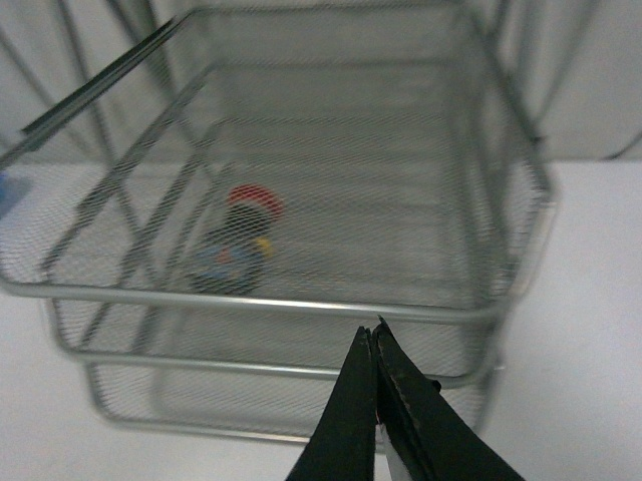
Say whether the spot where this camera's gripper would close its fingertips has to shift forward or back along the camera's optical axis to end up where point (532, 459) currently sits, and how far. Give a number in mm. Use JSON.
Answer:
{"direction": "forward", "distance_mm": 144}

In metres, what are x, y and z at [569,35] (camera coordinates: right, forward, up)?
(0.250, 0.398, 0.212)

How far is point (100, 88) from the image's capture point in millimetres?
256

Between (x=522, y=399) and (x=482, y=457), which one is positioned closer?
(x=482, y=457)

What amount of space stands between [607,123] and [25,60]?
665mm

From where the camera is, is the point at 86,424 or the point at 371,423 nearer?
the point at 371,423

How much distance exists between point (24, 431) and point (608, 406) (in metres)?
0.400

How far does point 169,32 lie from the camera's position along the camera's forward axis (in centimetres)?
36.0

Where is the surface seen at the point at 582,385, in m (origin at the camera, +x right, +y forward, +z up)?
(0.180, 0.274, -0.097)

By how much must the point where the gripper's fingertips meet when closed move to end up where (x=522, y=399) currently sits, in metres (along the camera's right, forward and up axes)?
(0.128, 0.167, -0.082)

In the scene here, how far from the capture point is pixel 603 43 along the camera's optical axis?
402 millimetres

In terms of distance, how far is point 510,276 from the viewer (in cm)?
17.2

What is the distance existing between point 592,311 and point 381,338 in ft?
0.980

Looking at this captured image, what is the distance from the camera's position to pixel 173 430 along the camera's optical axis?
0.874ft

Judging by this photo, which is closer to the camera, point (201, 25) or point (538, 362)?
point (538, 362)

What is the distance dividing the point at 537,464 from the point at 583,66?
0.400 m

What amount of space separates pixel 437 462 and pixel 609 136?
0.514 meters

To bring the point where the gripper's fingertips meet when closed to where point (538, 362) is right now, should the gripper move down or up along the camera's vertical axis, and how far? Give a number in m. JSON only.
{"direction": "down", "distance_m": 0.062}

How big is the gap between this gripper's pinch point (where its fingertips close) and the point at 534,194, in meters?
0.115

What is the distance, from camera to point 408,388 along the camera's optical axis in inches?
2.96

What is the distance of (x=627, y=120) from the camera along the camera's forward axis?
45.8 cm

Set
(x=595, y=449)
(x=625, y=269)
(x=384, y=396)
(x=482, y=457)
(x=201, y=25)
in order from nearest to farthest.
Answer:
(x=482, y=457)
(x=384, y=396)
(x=595, y=449)
(x=625, y=269)
(x=201, y=25)

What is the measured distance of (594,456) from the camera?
0.245 m

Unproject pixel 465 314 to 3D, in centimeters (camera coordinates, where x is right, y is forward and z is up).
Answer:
(6.6, 18.2, -3.2)

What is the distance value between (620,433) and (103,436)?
13.35 inches

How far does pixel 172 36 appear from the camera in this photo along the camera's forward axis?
0.362 meters

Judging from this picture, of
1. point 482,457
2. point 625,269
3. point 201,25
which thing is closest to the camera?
point 482,457
